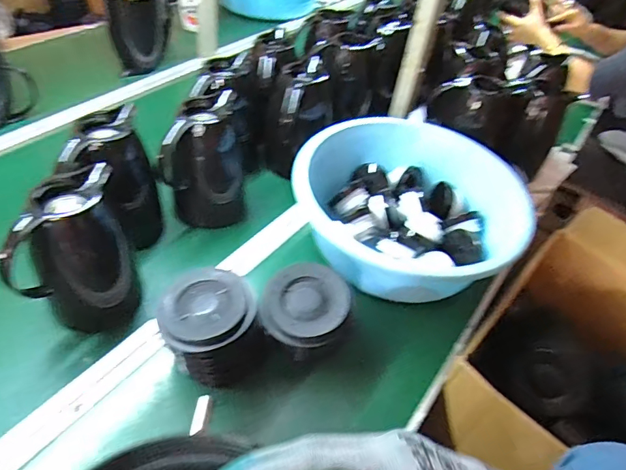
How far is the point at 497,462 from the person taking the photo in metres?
0.59

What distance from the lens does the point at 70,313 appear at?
0.62 metres

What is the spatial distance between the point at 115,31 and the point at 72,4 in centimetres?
97.5

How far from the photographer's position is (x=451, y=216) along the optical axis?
81.8 centimetres

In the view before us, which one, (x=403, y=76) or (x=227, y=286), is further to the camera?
(x=403, y=76)

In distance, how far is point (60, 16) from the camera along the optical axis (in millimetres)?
1798

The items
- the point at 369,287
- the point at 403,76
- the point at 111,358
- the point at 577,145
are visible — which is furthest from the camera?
the point at 577,145

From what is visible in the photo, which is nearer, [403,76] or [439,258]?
[439,258]

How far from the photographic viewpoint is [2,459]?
0.49 meters

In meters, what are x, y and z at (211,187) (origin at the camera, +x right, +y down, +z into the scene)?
(-0.171, -0.081, 0.770)

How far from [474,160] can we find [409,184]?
0.413 feet

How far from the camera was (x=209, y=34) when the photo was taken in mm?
1219

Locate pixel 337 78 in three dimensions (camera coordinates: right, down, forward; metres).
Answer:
(0.053, -0.342, 1.002)

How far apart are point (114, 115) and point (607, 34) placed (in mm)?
1525

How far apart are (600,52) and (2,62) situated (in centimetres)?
167.0

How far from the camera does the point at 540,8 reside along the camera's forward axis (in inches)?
56.45

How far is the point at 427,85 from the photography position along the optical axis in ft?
3.96

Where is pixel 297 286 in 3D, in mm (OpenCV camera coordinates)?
(-22, 70, 625)

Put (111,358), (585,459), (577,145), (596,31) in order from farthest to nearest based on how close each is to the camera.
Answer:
(596,31) → (577,145) → (111,358) → (585,459)

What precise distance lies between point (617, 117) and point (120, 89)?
1.50m

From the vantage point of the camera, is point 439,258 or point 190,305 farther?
point 439,258

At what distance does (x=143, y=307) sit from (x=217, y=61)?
1.462ft

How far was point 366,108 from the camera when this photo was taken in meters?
1.05
